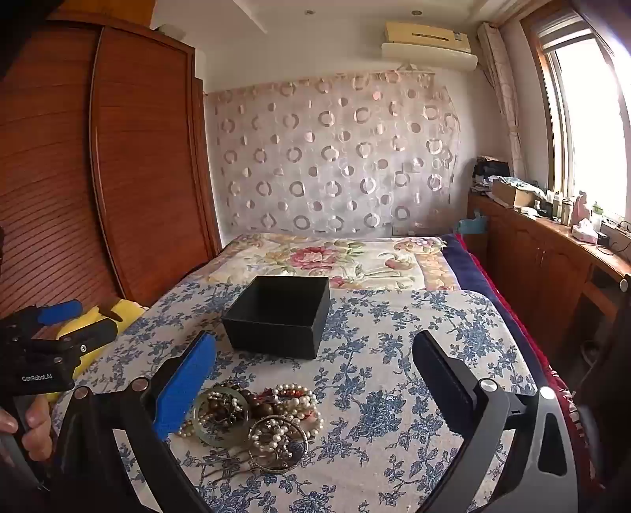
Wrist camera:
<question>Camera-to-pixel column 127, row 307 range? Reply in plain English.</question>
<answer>From where the picture was taken, pixel column 127, row 307 is about 0.59 m away.</answer>
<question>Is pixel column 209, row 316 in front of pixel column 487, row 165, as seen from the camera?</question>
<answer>yes</answer>
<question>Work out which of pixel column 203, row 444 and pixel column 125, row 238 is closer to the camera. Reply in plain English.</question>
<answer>Between pixel column 125, row 238 and pixel column 203, row 444, the nearer to the camera turns out to be pixel column 203, row 444.</answer>
